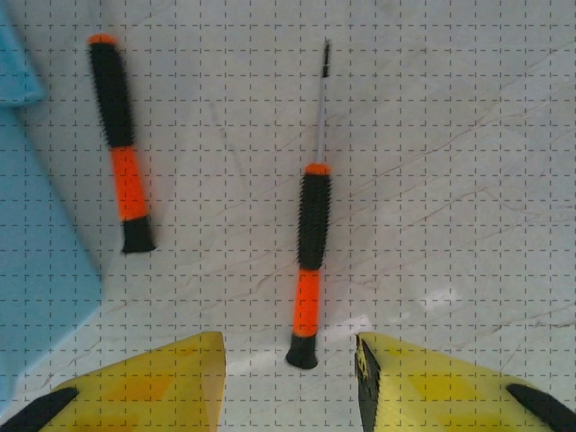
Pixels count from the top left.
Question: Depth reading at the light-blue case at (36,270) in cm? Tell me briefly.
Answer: It's roughly 15.2 centimeters from the lens.

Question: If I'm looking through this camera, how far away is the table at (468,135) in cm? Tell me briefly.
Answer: The camera is 14.9 centimeters from the table at (468,135).

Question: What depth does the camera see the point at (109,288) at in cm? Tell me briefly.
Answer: Looks like 18.0 centimeters.

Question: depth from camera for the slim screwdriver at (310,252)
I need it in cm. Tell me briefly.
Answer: Somewhere near 15.5 centimeters.

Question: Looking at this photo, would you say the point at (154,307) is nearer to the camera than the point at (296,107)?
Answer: No

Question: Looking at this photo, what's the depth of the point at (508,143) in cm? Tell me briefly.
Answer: That's 14.9 centimeters.

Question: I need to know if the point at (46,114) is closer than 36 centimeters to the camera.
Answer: Yes

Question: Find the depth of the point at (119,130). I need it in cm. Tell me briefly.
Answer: 15.3 centimeters.

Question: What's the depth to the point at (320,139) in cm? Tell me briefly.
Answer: 15.4 centimeters or so.

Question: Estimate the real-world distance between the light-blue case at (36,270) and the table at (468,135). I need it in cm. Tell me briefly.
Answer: My estimate is 19.4 centimeters.

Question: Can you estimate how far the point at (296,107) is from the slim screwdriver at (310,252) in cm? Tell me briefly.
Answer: Around 6.3 centimeters, point to point.

